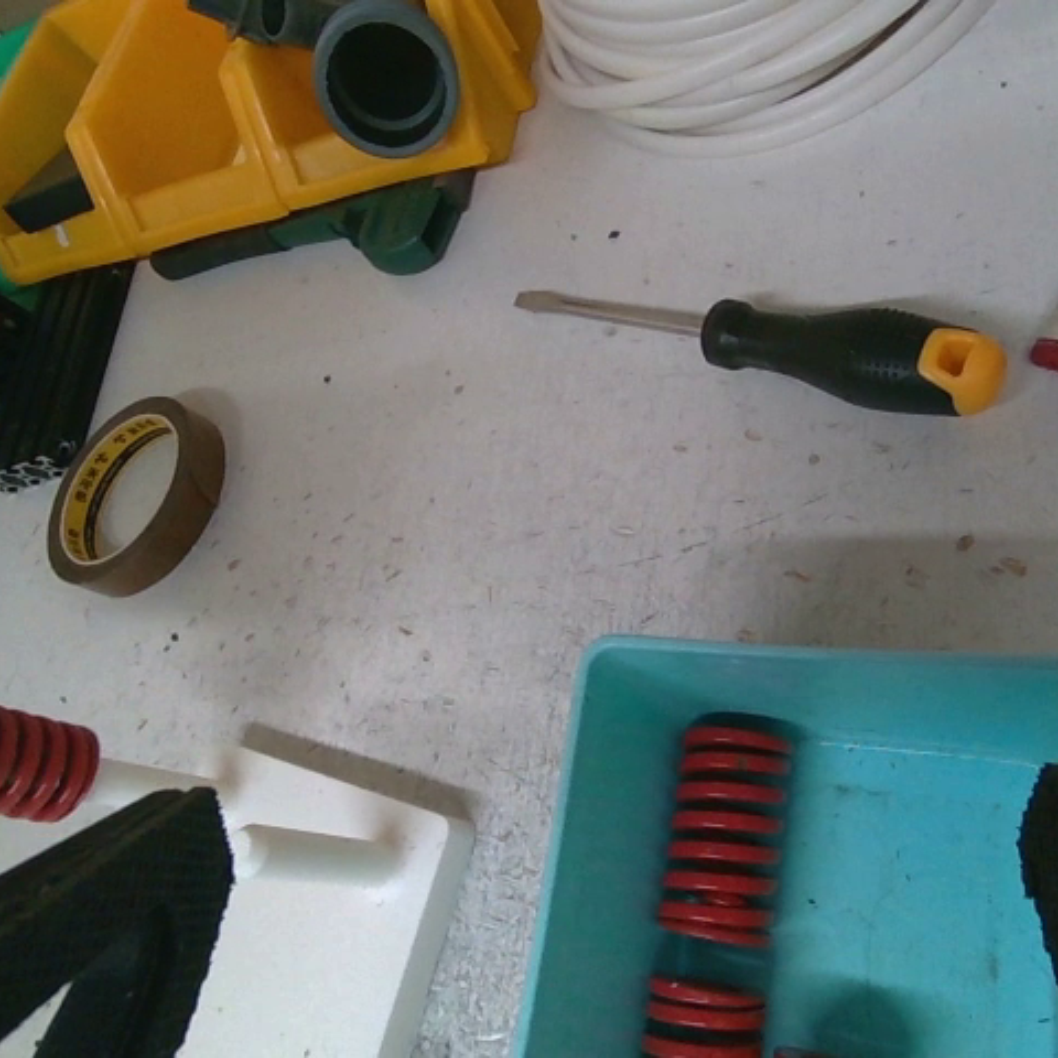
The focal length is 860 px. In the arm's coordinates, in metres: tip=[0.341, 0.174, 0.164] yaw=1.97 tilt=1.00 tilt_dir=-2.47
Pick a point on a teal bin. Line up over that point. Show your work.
Teal bin: pixel (907, 953)
Where the gripper would land: (855, 902)
Offset right in the image ≈ 0.011 m
Offset up in the image ≈ -0.012 m
Image right, in the arm's axes = (cos(yaw), sin(yaw)) = (cos(1.97), sin(1.97)) = (-0.389, 0.921)
Image up, in the arm's axes = (-sin(yaw), cos(yaw)) = (-0.921, -0.389)
Move = offset right × image right + offset up × image up = 0.011 × (-0.389, 0.921) + (-0.012) × (-0.921, -0.389) = (0.007, 0.015) m
Goal = tip + move = (0.341, 0.174) + (0.007, 0.015) = (0.348, 0.189) m
Distance to move = √(0.007² + 0.015²) = 0.017 m
Already lined up (within 0.02 m)? 0.017 < 0.02, so yes
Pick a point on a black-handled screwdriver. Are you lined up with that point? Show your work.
Black-handled screwdriver: pixel (878, 358)
Where the gripper would land: (855, 902)
Offset right in the image ≈ 0.031 m
Offset up in the image ≈ 0.144 m
Image right, in the arm's axes = (cos(yaw), sin(yaw)) = (cos(1.97), sin(1.97)) = (-0.389, 0.921)
Image up, in the arm's axes = (-sin(yaw), cos(yaw)) = (-0.921, -0.389)
Move = offset right × image right + offset up × image up = 0.031 × (-0.389, 0.921) + 0.144 × (-0.921, -0.389) = (-0.145, -0.027) m
Goal = tip + move = (0.341, 0.174) + (-0.145, -0.027) = (0.196, 0.147) m
Distance to move = √((-0.145)² + (-0.027)²) = 0.147 m
Lined up (within 0.02 m)? 0.147 ≥ 0.02, so no
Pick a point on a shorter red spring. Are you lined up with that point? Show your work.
Shorter red spring: pixel (25, 765)
Where the gripper would land: (855, 902)
Offset right in the image ≈ -0.190 m
Offset up in the image ≈ 0.031 m
Image right, in the arm's axes = (cos(yaw), sin(yaw)) = (cos(1.97), sin(1.97)) = (-0.389, 0.921)
Image up, in the arm's axes = (-sin(yaw), cos(yaw)) = (-0.921, -0.389)
Move = offset right × image right + offset up × image up = -0.190 × (-0.389, 0.921) + 0.031 × (-0.921, -0.389) = (0.045, -0.187) m
Goal = tip + move = (0.341, 0.174) + (0.045, -0.187) = (0.386, -0.013) m
Distance to move = √(0.045² + (-0.187)²) = 0.192 m
Lined up (within 0.02 m)? 0.192 ≥ 0.02, so no
